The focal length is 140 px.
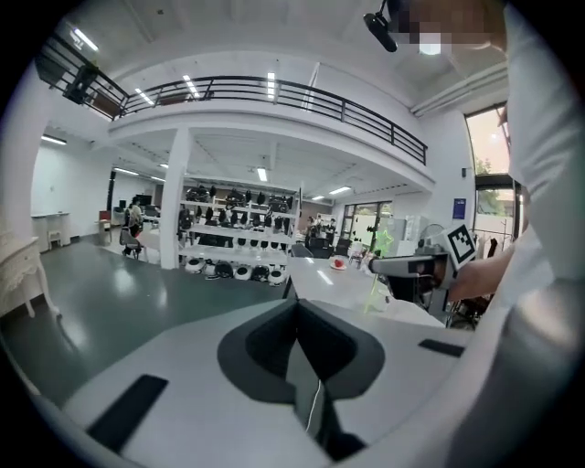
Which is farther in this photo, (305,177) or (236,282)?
(305,177)

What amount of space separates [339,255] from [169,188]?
17.529ft

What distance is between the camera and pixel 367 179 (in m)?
3.775

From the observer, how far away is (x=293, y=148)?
9.032 feet

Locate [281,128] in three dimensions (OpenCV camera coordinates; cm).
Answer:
(-21.4, -162.6, 184.3)

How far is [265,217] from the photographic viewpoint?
2673 mm

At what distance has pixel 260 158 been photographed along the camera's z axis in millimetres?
3372

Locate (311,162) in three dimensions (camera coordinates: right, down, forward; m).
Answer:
(0.420, -1.828, 3.325)

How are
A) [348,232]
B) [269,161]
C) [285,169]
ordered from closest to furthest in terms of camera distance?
[269,161]
[285,169]
[348,232]

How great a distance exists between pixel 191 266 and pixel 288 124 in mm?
2786

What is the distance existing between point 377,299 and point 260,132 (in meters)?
2.456

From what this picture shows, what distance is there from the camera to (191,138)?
68.80 inches

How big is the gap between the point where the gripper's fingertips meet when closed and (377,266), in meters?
0.171

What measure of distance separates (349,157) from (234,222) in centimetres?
249.4

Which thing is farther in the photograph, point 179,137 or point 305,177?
point 305,177

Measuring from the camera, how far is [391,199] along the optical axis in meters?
3.968

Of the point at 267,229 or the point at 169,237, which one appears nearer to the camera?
the point at 169,237

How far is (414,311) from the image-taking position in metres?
0.560

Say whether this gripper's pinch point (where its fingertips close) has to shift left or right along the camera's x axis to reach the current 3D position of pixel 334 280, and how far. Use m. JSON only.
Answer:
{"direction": "right", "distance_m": 0.268}

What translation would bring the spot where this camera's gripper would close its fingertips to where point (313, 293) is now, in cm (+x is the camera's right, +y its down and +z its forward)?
(9.1, 27.8, 60.5)

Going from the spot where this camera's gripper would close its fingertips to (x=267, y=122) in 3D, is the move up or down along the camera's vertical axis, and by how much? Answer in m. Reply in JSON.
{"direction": "up", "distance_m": 1.765}

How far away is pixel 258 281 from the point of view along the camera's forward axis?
2.235m

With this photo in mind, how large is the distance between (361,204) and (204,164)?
6.050 m

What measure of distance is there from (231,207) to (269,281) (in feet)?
4.473

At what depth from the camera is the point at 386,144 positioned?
208.7 cm

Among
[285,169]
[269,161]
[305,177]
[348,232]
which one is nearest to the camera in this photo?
[269,161]

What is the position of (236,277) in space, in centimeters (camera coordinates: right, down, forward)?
(-98.5, 74.8, 216.9)
